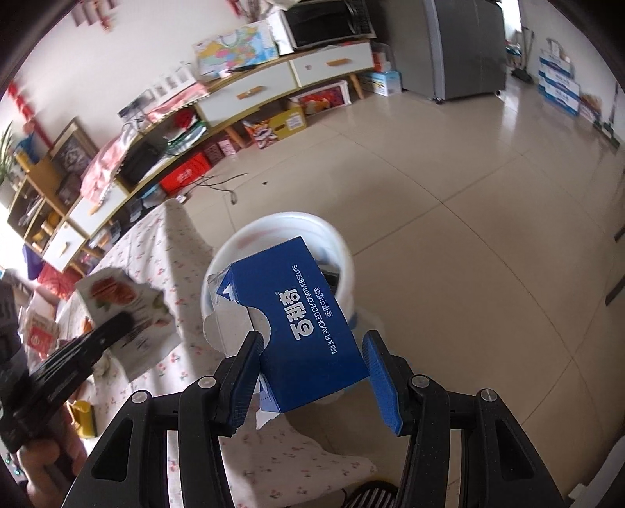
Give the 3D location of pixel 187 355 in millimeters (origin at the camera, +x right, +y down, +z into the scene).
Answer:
(-139, 88, 228)

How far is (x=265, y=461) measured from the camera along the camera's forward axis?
0.195 meters

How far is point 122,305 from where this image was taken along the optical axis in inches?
6.71

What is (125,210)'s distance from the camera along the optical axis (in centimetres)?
97.5

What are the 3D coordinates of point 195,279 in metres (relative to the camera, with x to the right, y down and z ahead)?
(-0.181, 0.007, 0.336)

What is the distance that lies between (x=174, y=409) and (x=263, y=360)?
0.051 metres

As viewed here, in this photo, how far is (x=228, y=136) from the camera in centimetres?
103.5

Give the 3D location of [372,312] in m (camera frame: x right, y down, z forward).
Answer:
(0.130, 0.084, 0.523)

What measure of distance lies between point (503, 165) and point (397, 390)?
99.6 cm

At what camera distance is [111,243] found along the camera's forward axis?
1.020m

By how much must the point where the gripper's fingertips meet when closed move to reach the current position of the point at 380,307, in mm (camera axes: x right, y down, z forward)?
(148, 36, 395)

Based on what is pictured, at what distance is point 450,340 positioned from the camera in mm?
442

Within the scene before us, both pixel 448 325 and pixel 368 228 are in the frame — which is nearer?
pixel 448 325

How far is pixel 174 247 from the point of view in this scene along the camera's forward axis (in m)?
0.347

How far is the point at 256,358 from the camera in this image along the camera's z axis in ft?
0.331

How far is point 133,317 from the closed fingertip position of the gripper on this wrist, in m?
0.170

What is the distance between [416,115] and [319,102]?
1.705 feet

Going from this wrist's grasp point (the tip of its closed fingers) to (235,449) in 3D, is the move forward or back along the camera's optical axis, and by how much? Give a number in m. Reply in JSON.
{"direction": "forward", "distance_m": 0.043}

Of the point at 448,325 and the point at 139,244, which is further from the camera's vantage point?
the point at 448,325

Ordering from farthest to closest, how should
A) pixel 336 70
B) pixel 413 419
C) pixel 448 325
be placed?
pixel 336 70 → pixel 448 325 → pixel 413 419

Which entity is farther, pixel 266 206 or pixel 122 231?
pixel 122 231

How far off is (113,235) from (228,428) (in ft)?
4.549

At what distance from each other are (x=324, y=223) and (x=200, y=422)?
0.245 meters

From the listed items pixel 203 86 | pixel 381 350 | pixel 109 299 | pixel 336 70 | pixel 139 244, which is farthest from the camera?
pixel 336 70

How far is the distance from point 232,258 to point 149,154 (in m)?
1.113

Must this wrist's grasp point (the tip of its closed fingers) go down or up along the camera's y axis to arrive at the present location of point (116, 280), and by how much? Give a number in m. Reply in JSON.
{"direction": "up", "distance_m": 0.031}

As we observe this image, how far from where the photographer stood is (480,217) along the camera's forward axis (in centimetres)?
55.9
